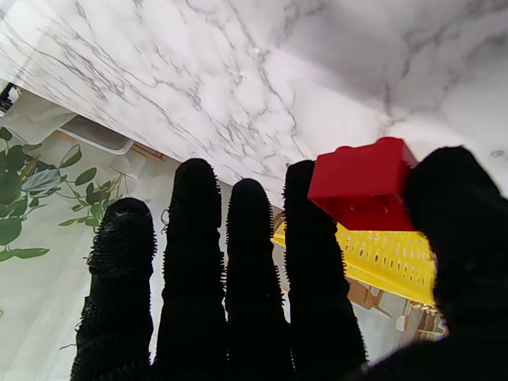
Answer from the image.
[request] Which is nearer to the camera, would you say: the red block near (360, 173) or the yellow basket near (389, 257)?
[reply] the red block
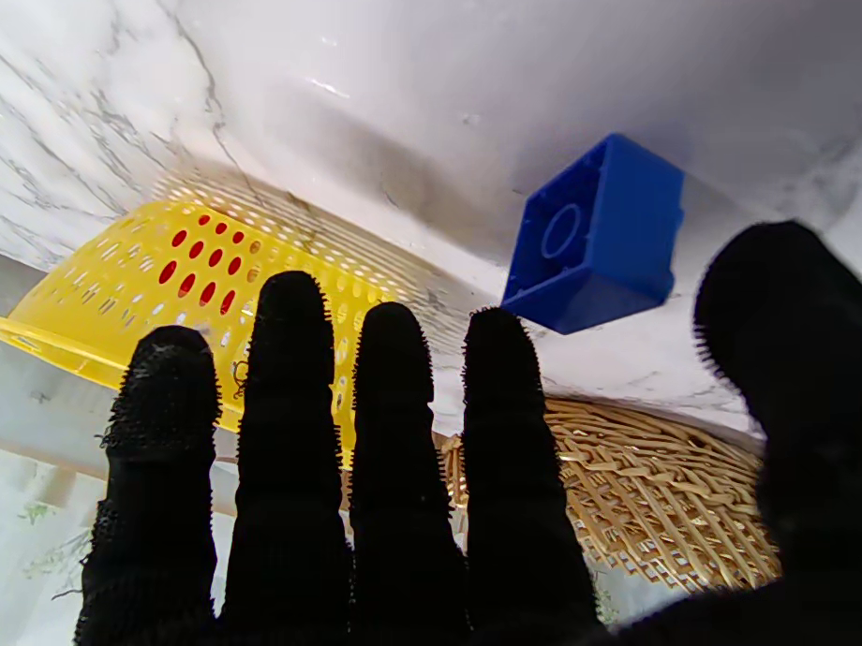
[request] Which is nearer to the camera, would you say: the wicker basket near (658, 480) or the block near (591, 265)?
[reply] the block
